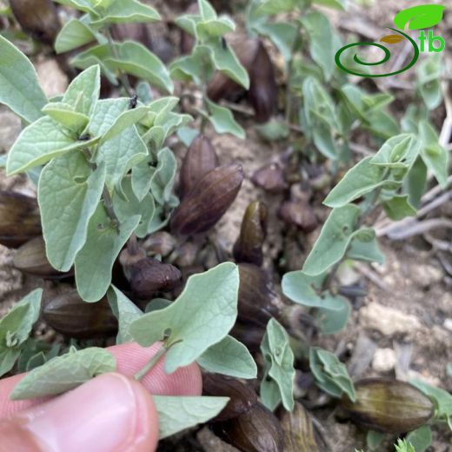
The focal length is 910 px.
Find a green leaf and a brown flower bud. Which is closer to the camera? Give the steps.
Green leaf: pixel (68, 206), depth: about 18.6 cm
Brown flower bud: pixel (388, 406), depth: about 21.7 cm
Depths: 18.6 < 21.7
Answer: green leaf
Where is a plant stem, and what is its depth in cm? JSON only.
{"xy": [290, 76], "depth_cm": 26.0}
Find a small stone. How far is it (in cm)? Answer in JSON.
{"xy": [388, 320], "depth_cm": 24.5}
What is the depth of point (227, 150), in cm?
26.1
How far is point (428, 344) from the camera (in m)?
0.244
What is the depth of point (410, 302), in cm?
25.3
